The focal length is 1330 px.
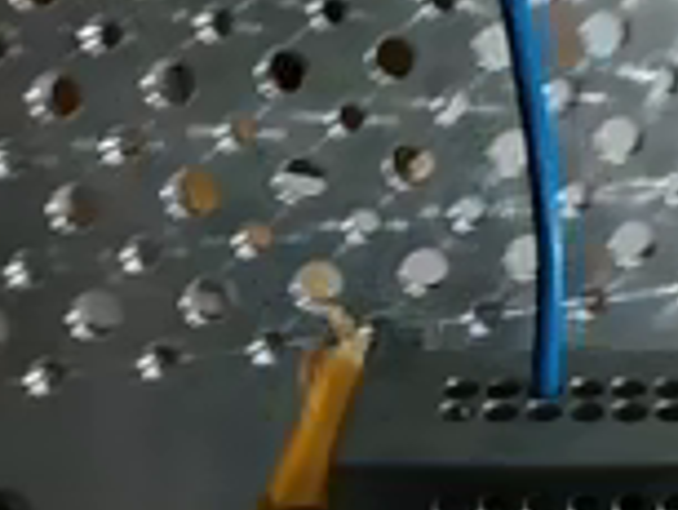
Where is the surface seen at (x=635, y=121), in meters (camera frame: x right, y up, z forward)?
(0.055, 0.025, 0.244)

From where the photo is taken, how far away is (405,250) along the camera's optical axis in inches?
9.85

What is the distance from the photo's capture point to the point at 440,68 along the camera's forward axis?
0.806 ft

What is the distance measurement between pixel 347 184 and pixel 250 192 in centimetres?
1.8

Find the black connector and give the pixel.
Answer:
(596, 463)

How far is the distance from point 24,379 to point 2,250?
24 millimetres

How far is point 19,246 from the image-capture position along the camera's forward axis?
254mm

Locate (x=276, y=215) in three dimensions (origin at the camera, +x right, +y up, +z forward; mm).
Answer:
(-11, 7, 251)

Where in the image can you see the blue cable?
(520, 59)

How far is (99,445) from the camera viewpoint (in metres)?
0.26

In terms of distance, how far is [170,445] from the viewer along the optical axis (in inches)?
10.12

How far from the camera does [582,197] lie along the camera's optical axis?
0.812 ft

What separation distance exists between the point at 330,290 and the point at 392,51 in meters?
0.05

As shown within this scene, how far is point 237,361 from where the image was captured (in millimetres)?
254

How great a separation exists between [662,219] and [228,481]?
0.311ft

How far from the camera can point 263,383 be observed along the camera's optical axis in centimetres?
25.5
